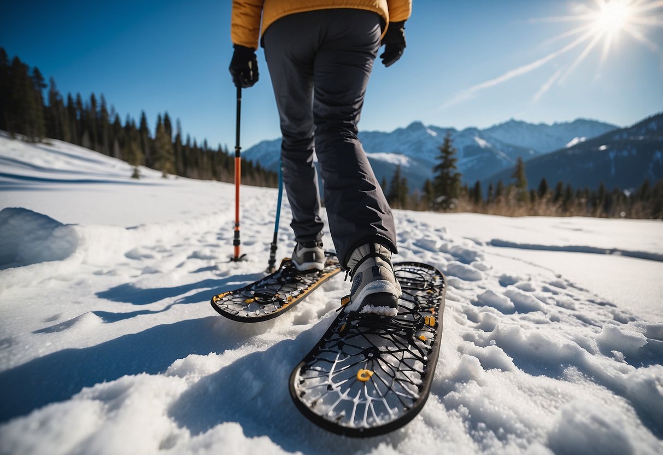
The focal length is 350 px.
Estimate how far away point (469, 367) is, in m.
0.793
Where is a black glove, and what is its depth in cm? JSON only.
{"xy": [393, 43], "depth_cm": 126.8}
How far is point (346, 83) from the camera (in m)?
1.032
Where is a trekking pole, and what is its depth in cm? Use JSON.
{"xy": [238, 182], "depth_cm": 167.7}
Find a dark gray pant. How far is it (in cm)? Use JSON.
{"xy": [327, 124], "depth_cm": 105.2}
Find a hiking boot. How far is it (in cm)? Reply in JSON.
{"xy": [373, 281], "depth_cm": 88.3}
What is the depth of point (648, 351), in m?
0.873
